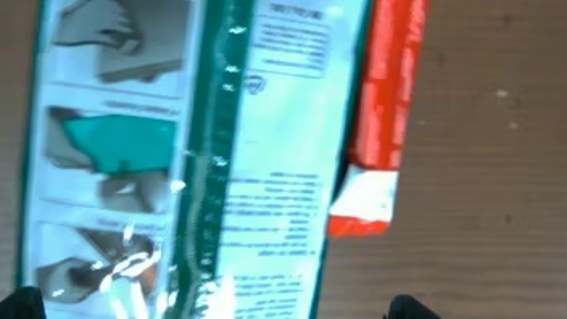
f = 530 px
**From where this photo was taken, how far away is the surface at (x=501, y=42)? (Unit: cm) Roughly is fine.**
The camera is 26 centimetres from the surface at (x=501, y=42).

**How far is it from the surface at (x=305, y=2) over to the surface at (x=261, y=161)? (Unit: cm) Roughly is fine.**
About 7 centimetres.

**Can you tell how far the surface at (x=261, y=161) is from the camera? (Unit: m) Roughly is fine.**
Roughly 0.22 metres from the viewpoint.

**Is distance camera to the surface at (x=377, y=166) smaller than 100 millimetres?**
nope

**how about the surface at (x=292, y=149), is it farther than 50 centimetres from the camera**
nope

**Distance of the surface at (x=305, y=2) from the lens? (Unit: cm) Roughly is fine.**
Approximately 21 centimetres.

